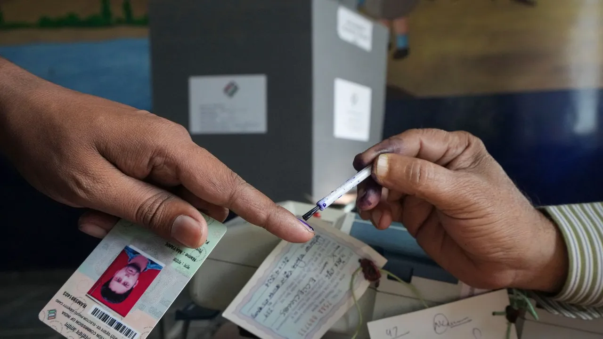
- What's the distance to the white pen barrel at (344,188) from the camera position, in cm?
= 23.9
